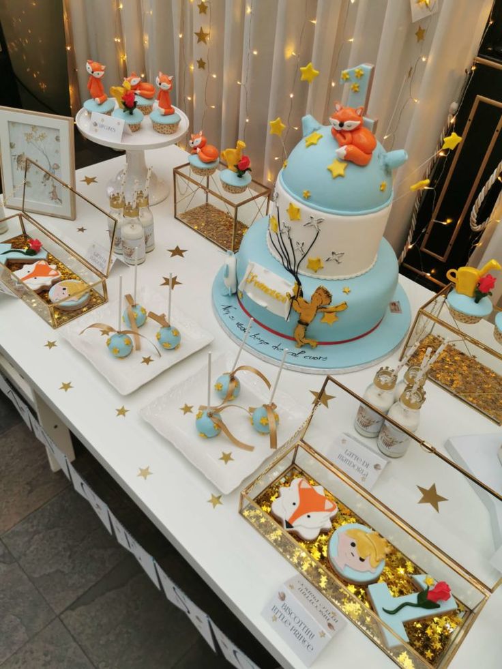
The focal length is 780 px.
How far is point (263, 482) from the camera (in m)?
1.04
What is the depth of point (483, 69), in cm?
135.7
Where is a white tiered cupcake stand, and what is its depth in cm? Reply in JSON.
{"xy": [136, 153], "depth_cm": 147.5}
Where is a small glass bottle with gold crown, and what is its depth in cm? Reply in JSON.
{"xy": [378, 400], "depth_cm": 109.4}
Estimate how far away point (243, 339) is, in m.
1.23
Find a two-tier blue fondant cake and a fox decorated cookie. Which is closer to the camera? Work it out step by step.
Two-tier blue fondant cake: pixel (322, 253), depth: about 115.3 cm
Fox decorated cookie: pixel (304, 509), depth: about 103.4 cm
Comparison: 103.4 < 115.3
Closer: fox decorated cookie
